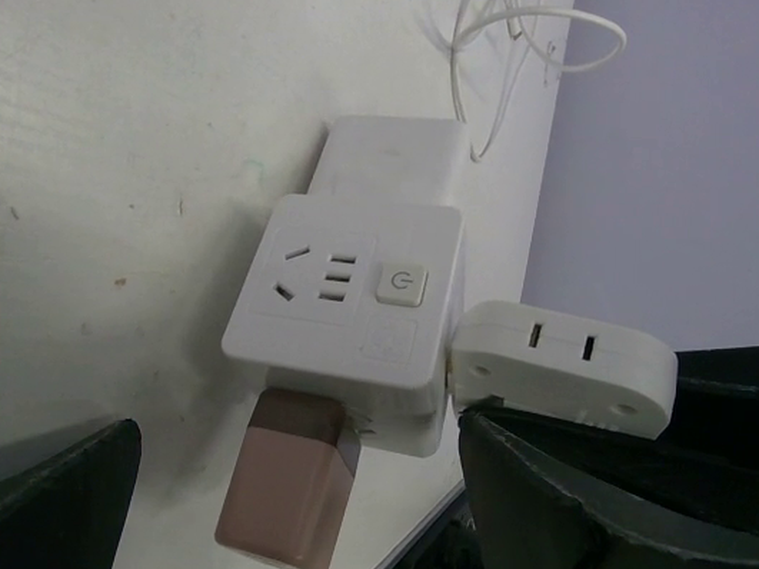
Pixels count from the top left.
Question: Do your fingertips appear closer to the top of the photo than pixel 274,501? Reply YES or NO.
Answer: YES

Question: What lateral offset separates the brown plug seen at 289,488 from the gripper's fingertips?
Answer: 3 mm to the left

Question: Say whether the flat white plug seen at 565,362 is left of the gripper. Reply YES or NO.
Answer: NO

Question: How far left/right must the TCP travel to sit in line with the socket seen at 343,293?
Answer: 12 mm to the right

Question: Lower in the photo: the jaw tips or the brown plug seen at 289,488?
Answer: the brown plug seen at 289,488

